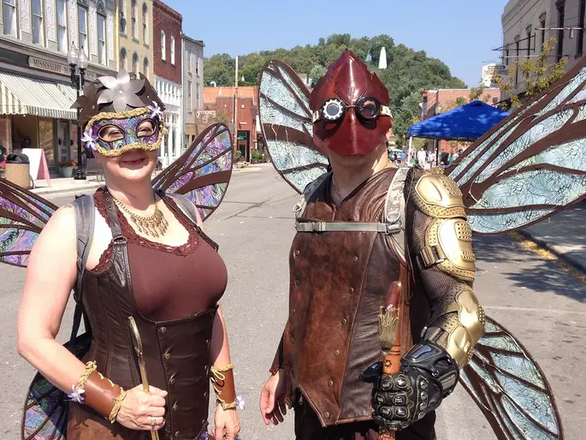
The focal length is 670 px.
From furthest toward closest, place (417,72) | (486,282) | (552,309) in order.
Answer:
1. (417,72)
2. (486,282)
3. (552,309)

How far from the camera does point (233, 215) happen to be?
16.7m

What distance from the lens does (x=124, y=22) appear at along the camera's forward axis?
119ft

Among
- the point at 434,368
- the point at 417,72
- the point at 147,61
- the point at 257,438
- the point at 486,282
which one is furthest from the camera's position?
the point at 417,72

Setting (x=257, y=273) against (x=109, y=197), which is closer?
(x=109, y=197)

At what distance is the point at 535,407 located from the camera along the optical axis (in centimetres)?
229

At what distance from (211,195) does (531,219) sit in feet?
4.46

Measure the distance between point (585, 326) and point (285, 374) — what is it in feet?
18.6

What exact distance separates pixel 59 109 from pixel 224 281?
90.8 ft

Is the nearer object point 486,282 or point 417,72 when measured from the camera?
point 486,282

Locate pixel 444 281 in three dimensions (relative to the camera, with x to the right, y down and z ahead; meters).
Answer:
(0.43, 0.18, 1.92)

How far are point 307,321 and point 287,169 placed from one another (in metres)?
1.04

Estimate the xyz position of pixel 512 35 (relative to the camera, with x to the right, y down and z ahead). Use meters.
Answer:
(11.02, -9.26, 34.48)

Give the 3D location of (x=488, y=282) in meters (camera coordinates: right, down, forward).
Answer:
(2.72, 0.87, 9.33)

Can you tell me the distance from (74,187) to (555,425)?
2309 cm

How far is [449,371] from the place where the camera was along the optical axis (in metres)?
1.73

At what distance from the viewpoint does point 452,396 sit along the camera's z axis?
16.9 ft

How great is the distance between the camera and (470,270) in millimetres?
1910

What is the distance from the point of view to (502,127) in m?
2.29

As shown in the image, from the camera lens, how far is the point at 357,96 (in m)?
2.14

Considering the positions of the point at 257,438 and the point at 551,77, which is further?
the point at 551,77

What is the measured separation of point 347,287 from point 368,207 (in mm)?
262

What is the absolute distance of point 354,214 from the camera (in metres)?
2.17
